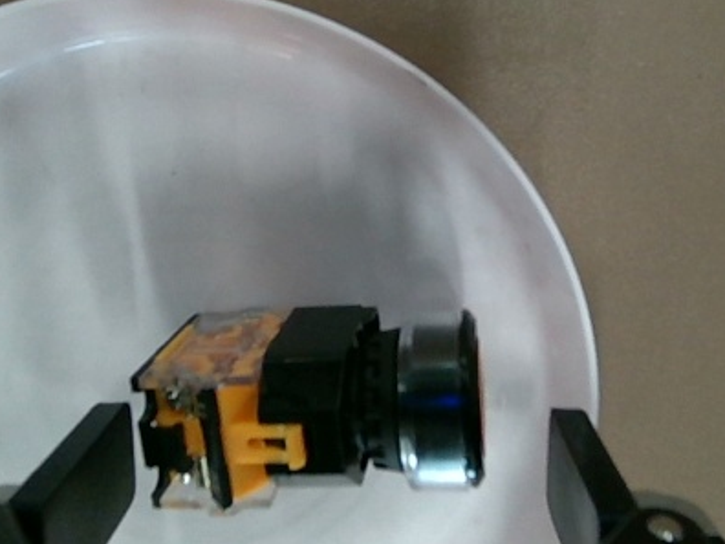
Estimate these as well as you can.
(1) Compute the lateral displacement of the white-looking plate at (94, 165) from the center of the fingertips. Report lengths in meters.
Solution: 0.056 meters left.
